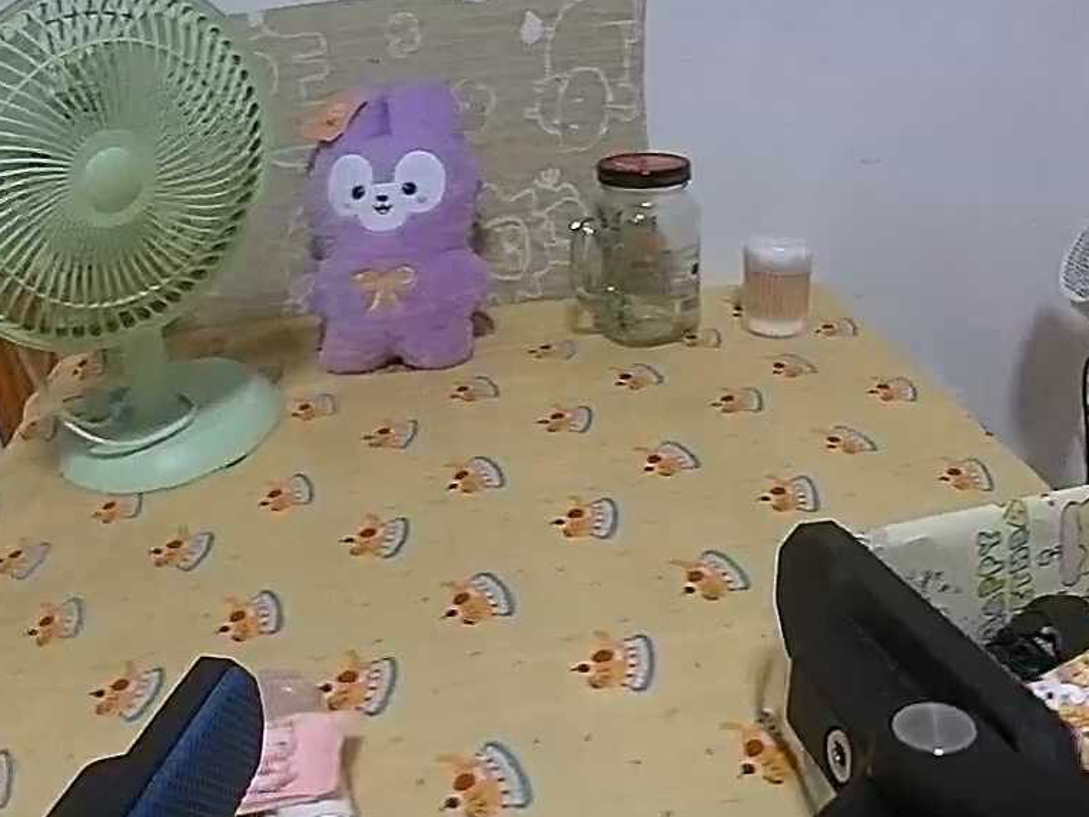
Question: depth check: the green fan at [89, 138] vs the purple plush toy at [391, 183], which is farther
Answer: The purple plush toy.

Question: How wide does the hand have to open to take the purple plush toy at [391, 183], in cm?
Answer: 12.0 cm.

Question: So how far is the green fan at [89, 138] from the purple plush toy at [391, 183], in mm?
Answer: 266 mm.

